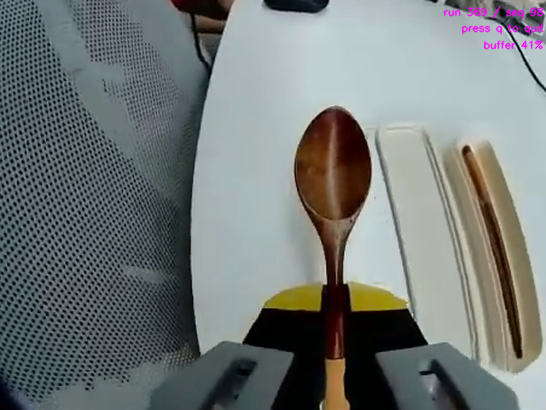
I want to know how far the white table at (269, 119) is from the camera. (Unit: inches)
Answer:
9.0 inches
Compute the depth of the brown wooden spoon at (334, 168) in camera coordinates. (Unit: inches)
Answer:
5.0 inches
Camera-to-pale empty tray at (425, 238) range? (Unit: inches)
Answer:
7.2 inches
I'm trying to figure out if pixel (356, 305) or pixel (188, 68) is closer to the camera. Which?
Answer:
pixel (356, 305)
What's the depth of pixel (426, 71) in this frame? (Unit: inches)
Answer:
9.6 inches
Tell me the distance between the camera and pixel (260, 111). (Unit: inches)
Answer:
9.2 inches
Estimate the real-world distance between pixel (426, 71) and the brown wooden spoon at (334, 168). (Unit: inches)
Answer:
9.6 inches
